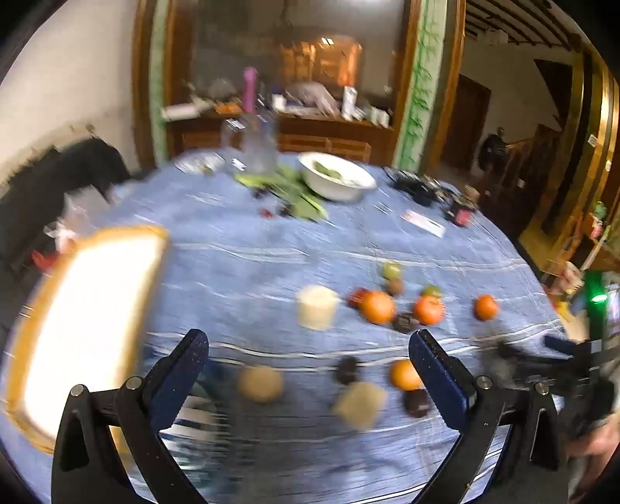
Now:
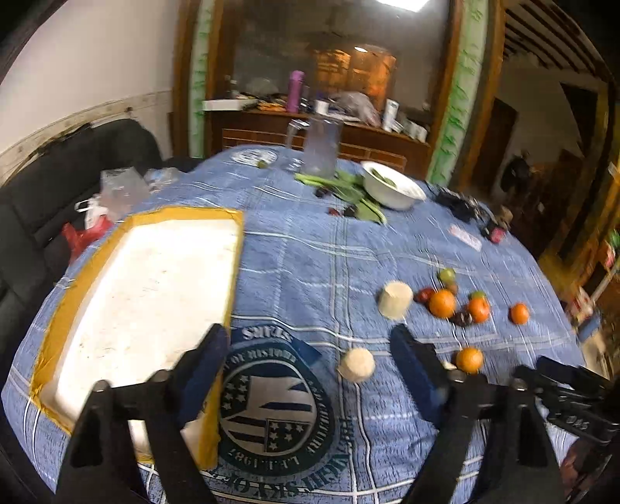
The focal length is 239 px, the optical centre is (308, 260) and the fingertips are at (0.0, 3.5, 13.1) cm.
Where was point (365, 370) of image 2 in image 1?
[268, 390]
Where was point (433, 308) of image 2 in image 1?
[366, 313]
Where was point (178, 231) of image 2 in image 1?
[110, 253]
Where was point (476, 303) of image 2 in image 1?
[424, 302]
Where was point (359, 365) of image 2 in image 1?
[261, 384]
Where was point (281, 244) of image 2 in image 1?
[204, 256]
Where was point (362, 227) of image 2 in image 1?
[294, 227]
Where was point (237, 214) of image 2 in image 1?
[159, 230]
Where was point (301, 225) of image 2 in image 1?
[228, 232]
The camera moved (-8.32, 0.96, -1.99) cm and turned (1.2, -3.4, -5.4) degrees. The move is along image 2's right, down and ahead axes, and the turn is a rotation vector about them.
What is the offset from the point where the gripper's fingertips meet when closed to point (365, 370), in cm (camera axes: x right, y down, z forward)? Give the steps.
In image 1: (268, 390)
Lens distortion: too large to triangulate
Estimated depth ≈ 18.7 cm
Right of the camera ≈ 4.9 cm
Down from the camera ≈ 9.5 cm
From the fingertips = (right, down, depth) - fingertips = (4.9, 9.5, 18.7) - (0.0, 3.5, 13.1) = (4.9, 6.0, 5.6) cm
Is that point where the fingertips would close? no
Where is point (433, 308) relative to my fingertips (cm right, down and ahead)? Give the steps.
In image 1: (366, 313)
Lens distortion: too large to triangulate
Estimated depth ≈ 25.5 cm
Right of the camera ≈ 15.0 cm
Down from the camera ≈ 5.8 cm
From the fingertips = (right, down, depth) - fingertips = (15.0, 5.8, 25.5) - (0.0, 3.5, 13.1) = (15.0, 2.3, 12.4) cm
Is that point where the fingertips would close? no
